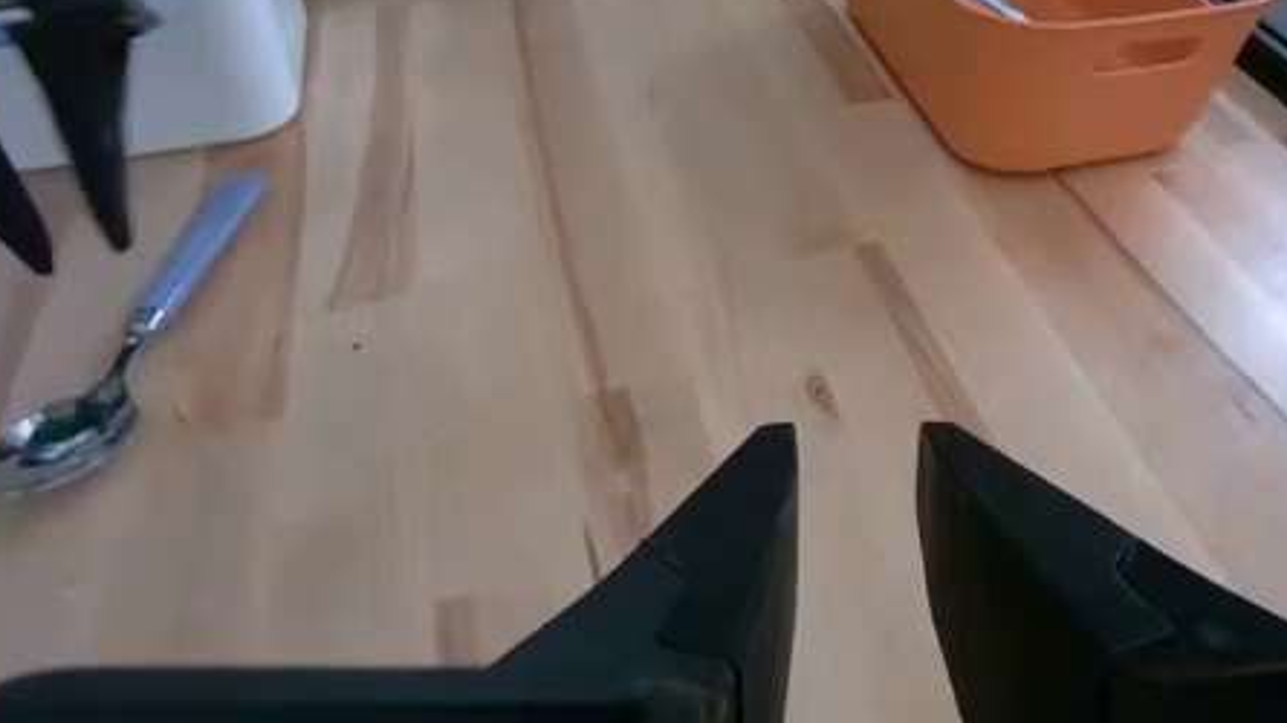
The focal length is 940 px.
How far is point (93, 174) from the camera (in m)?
0.29
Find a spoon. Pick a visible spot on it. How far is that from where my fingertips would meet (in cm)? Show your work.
Where the fingertips would meet: pixel (876, 470), depth ≈ 10.9 cm
Spoon: pixel (62, 438), depth ≈ 29.0 cm
Ahead = object depth − fingertip depth = 29.0 − 10.9 = 18.1 cm
Right of the fingertips ≈ -23.6 cm
Down from the fingertips ≈ 2.2 cm
Total distance = √(ahead² + right² + down²) = √(18.1² + (-23.6)² + 2.2²) = 29.8 cm
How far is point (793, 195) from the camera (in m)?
0.40
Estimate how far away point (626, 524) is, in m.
0.28
